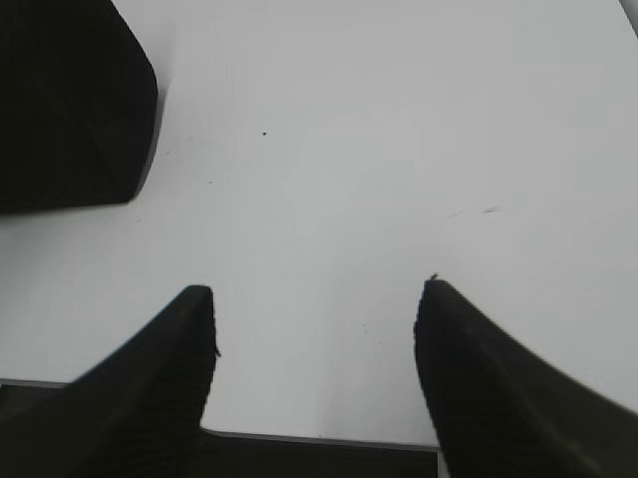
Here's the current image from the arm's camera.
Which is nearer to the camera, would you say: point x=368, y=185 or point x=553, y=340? point x=553, y=340
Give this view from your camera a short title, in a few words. Gripper over a marked white surface
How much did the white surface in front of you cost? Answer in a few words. Can't tell from the photo.
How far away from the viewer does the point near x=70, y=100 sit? approx. 34.9 cm
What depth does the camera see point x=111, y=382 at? approx. 7.7 cm
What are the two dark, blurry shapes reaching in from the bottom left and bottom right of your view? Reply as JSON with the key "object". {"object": "gripper fingers"}
